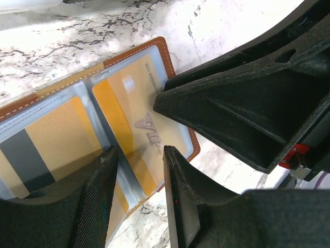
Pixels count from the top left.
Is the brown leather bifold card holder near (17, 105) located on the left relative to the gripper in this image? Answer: yes
